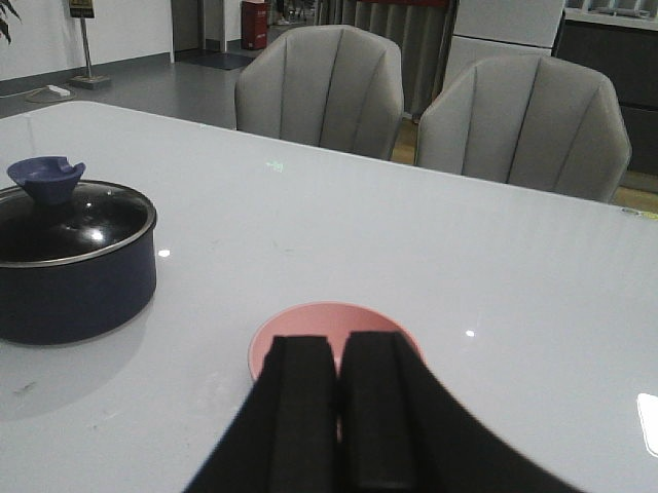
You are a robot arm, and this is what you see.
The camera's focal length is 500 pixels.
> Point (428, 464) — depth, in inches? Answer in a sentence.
The range from the camera to point (428, 464) is 2.8 inches.
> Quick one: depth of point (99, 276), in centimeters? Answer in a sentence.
The range from the camera to point (99, 276) is 43.5 centimeters.
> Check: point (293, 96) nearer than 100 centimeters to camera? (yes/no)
No.
